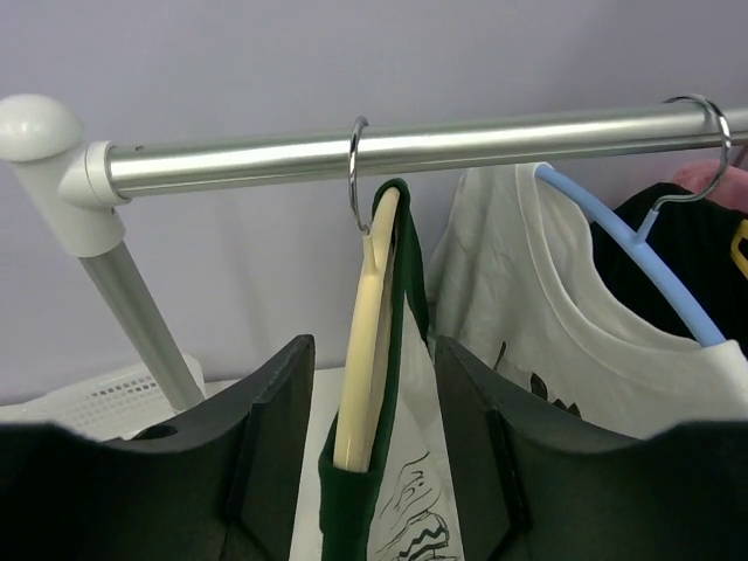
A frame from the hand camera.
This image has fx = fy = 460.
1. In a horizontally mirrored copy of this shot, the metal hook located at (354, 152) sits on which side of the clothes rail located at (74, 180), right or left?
Left.
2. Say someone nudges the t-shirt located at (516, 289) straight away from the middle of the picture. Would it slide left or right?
Right.
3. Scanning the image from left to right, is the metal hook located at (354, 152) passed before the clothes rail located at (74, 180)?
No.
